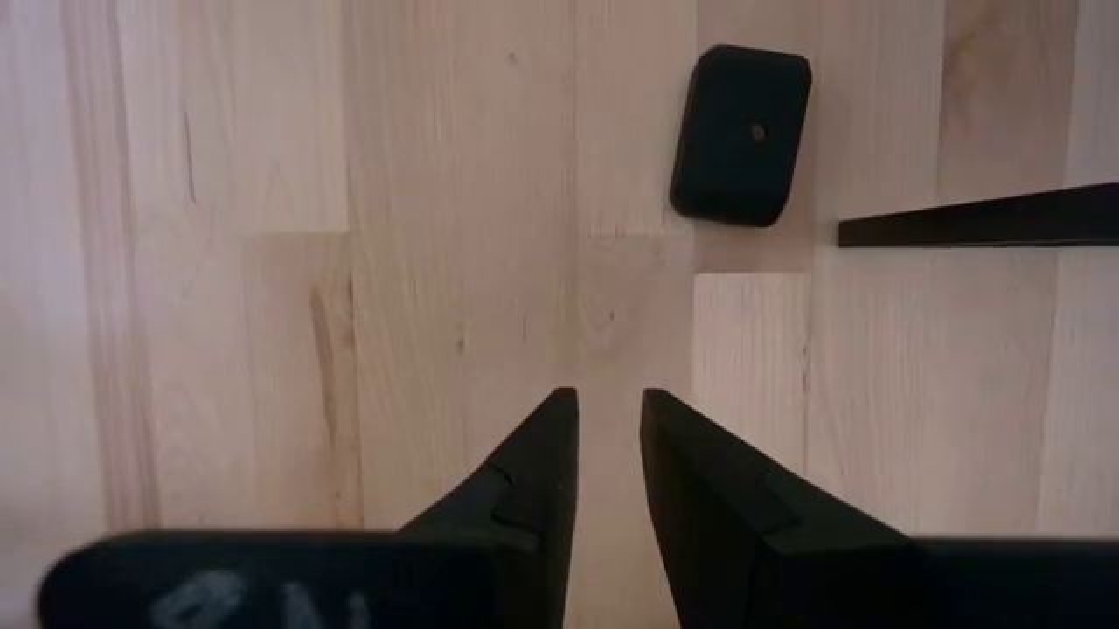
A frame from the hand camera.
**Question:** longest dimension the black block located at column 743, row 135
A: 6.2 cm
B: 3.6 cm
C: 2.1 cm
**Answer:** A: 6.2 cm

**Question:** Is the black block located at column 743, row 135 more than 9 cm in width?
A: Yes
B: No
**Answer:** B: No

